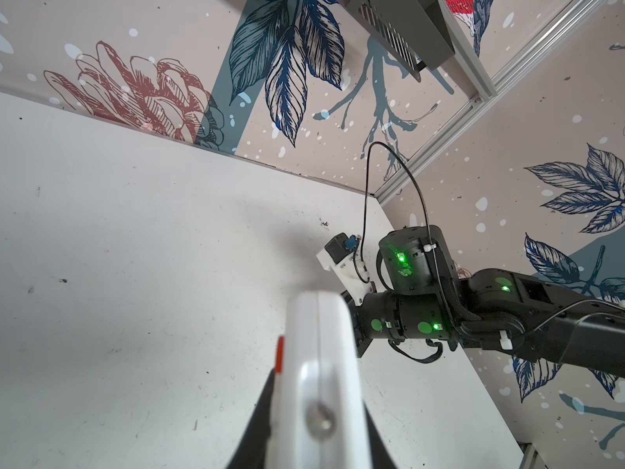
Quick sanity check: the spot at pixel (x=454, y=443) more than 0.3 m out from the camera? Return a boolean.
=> true
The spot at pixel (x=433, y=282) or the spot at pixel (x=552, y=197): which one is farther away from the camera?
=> spot at pixel (x=552, y=197)
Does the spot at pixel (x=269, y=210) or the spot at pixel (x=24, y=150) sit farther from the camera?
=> spot at pixel (x=269, y=210)
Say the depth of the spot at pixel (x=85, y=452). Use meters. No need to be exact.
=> 0.22
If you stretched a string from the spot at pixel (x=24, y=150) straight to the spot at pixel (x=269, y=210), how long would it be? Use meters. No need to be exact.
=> 0.35
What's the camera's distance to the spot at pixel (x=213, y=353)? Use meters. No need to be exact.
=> 0.32
